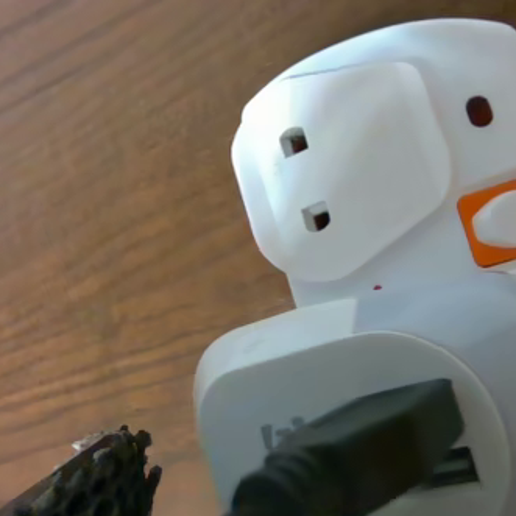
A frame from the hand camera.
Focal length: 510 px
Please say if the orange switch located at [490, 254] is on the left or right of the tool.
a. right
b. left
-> a. right
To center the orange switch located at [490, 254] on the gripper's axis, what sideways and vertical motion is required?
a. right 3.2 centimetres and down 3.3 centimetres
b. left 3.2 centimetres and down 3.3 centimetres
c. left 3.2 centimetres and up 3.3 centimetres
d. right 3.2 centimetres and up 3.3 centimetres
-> d. right 3.2 centimetres and up 3.3 centimetres
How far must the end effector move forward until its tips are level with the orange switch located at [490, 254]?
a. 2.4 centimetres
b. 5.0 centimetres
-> a. 2.4 centimetres
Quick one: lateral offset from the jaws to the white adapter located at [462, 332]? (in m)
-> Right 0.019 metres.
